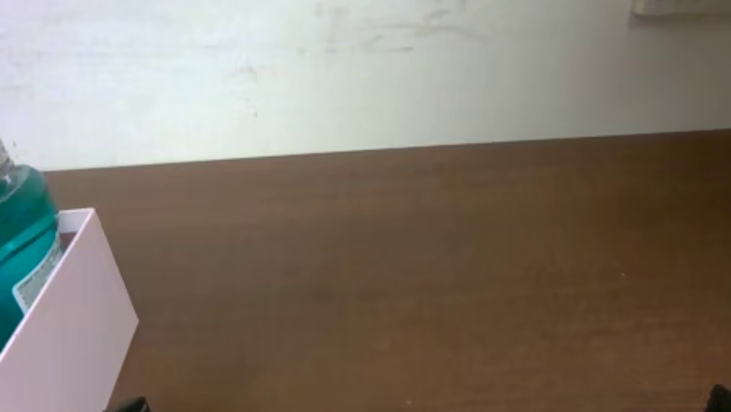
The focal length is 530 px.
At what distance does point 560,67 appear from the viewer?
59.2 cm

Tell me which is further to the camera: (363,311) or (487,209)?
(487,209)

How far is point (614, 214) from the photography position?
1.540 feet

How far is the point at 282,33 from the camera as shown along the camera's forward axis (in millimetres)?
571

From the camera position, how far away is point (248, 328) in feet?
1.207

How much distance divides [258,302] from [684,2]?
1.765 feet

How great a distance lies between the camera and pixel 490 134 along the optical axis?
2.062ft

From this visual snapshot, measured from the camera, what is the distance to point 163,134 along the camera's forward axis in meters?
0.619

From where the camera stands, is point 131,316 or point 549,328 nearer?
point 549,328

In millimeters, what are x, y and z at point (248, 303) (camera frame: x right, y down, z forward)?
(-85, 72, 392)

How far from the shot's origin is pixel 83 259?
0.315 m

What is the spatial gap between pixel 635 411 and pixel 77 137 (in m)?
0.612

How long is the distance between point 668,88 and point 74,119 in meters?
0.680

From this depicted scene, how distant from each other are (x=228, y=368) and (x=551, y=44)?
47.4cm

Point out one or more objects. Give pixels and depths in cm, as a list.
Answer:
- white wall (383, 39): 57.5 cm

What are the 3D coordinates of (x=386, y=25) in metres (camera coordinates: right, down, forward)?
(0.024, -0.191, 0.568)

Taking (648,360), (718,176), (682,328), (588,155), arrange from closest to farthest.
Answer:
1. (648,360)
2. (682,328)
3. (718,176)
4. (588,155)

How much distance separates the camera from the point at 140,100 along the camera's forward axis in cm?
60.0
